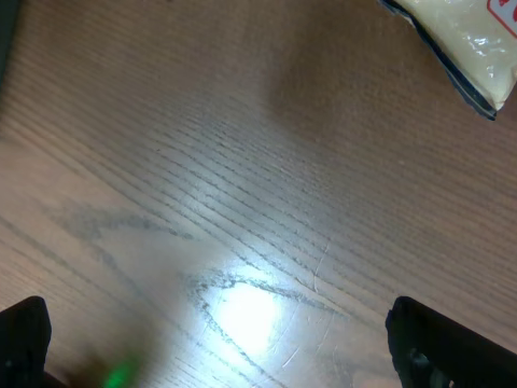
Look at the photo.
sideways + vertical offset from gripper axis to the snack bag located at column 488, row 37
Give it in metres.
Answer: Right: 0.10 metres, up: 0.07 metres.
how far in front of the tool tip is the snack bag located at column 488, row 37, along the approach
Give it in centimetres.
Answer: ~7 centimetres.
